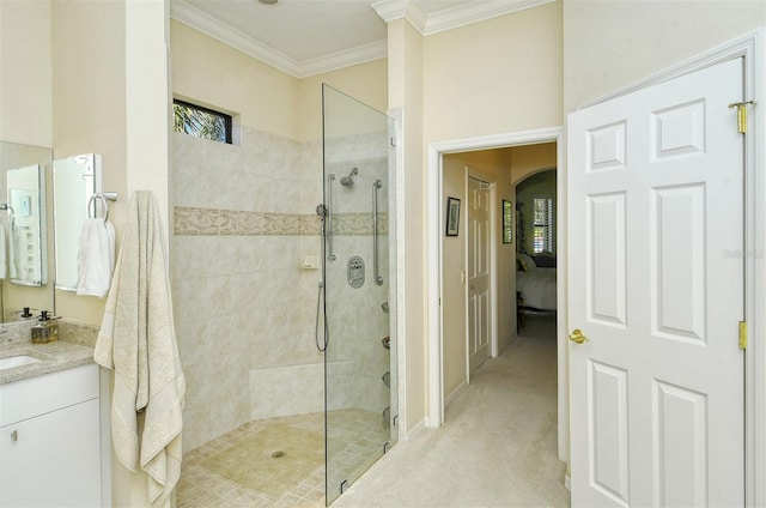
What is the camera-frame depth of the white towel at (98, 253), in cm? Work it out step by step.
Edges: (99, 217), (94, 296)
Actual span across the line of sight ≈ 35.4 cm
Span in the image = √((99 - 94)² + (296 - 217)²) = 79 px
Focal length ≈ 410 px
Distance = focal length · actual span / span in the image = 410 · 35.4 / 79 = 183.7 cm
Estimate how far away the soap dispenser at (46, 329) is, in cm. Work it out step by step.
Edges: (44, 310), (44, 343)
Actual span across the line of sight ≈ 17.0 cm
Span in the image = 343 - 310 = 33 px
Distance = focal length · actual span / span in the image = 410 · 17.0 / 33 = 211.2 cm
